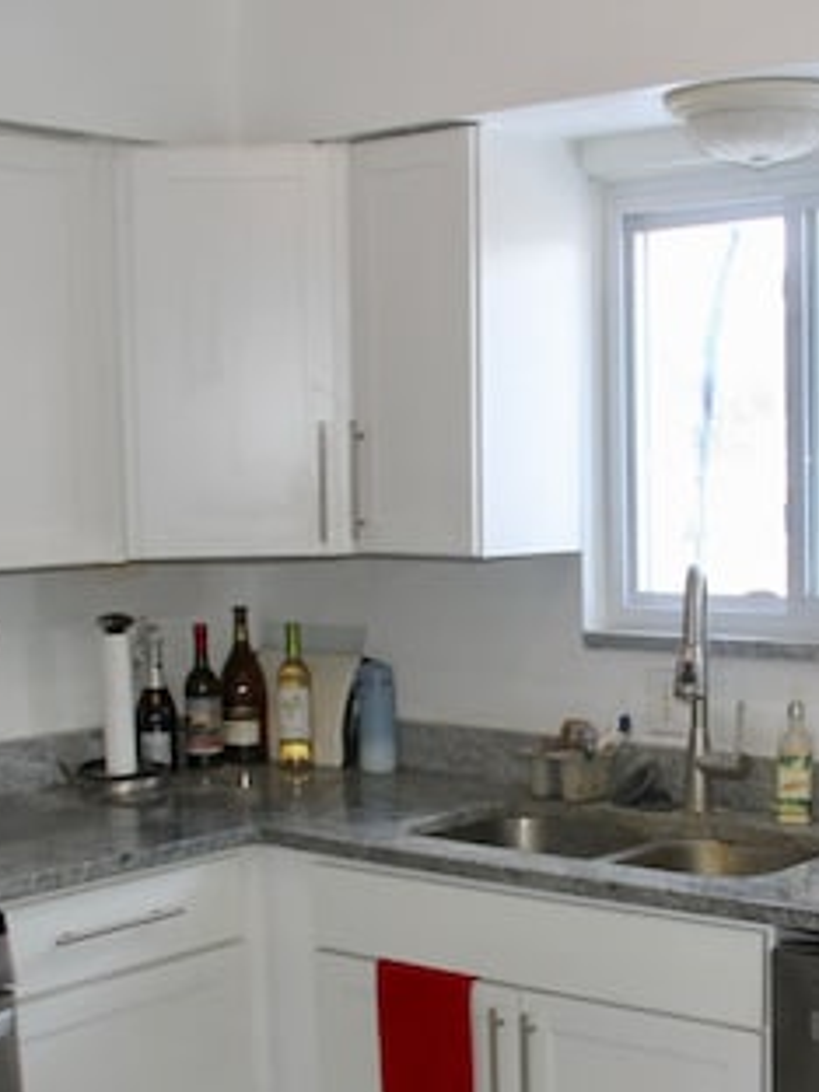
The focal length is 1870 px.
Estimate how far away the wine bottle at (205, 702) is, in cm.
388.3
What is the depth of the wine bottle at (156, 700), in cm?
382.8
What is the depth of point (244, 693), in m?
3.953
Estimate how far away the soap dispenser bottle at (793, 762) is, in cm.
332.0
